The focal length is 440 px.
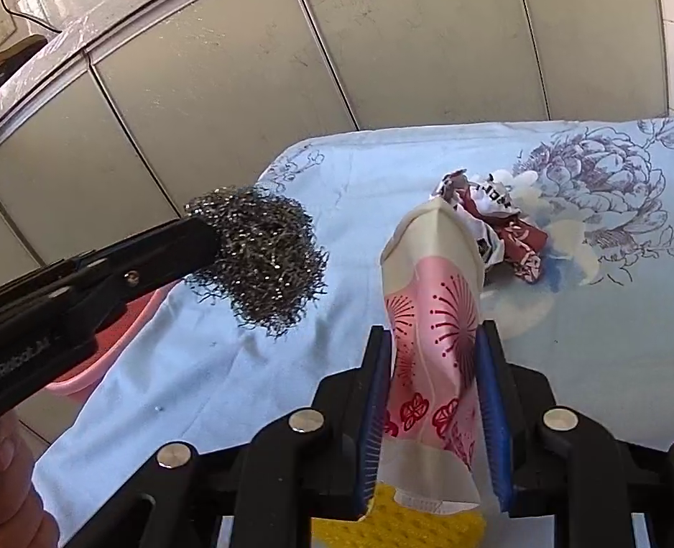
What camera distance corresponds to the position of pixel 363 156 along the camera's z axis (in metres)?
0.393

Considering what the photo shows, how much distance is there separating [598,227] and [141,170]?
31.09 inches

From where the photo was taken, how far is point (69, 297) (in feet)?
0.357

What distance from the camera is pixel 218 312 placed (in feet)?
1.114

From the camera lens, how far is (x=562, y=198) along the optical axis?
10.32 inches

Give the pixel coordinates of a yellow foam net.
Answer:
[399,547]

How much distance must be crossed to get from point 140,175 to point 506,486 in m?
0.863

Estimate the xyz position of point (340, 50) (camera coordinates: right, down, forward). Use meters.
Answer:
(-0.007, -0.385, 0.705)

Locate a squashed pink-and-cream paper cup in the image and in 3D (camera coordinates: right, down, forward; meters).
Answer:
(438,324), at (0.026, 0.013, 0.113)

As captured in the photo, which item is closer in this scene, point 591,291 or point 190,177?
point 591,291

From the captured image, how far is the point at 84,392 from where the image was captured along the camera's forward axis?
0.349 meters

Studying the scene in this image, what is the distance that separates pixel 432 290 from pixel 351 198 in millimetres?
264

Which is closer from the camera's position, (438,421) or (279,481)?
(279,481)

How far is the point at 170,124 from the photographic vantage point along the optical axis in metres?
0.743

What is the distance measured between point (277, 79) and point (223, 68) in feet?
0.328

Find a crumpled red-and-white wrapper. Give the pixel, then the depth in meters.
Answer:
(494, 223), 0.228 meters

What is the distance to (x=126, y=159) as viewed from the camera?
2.511ft

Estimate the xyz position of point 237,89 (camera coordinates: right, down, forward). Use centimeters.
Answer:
(-18.7, -31.5, 72.3)

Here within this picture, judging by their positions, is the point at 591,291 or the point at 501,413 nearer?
the point at 501,413

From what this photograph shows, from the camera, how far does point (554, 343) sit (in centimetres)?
19.9
